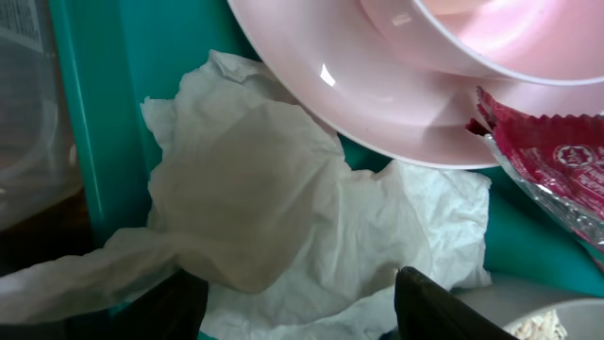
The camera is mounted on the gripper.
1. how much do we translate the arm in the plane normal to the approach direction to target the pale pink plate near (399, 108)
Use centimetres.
Go 4.0 cm right and 4.1 cm up.
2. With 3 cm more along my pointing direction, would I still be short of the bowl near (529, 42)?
Yep
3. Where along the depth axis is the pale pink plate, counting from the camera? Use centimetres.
I'd estimate 12.4 cm.
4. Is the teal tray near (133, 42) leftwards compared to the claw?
Yep
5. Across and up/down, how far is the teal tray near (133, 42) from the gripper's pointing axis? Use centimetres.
Move 6.2 cm left and 6.5 cm up.
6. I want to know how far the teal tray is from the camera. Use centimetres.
Roughly 11.3 cm.
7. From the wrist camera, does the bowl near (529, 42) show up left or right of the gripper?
Right, no doubt.
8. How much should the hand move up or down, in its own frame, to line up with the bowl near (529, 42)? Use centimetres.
Offset is 6.5 cm up.
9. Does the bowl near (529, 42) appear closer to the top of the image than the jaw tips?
Yep.
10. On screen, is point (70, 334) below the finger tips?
Yep.
